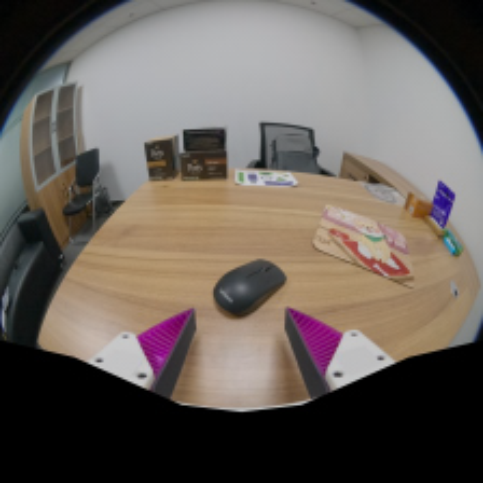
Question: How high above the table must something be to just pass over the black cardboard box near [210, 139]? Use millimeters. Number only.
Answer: 163

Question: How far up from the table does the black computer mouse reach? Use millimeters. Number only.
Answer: 30

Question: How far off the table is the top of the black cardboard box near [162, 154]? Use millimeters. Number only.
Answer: 137

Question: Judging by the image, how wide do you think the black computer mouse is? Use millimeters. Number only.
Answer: 57

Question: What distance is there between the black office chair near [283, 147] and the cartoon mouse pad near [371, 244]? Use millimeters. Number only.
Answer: 1010

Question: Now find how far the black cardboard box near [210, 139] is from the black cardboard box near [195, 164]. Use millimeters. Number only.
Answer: 94

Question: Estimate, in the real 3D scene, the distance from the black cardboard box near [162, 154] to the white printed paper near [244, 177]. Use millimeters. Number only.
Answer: 282

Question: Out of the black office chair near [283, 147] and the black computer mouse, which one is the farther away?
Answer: black office chair

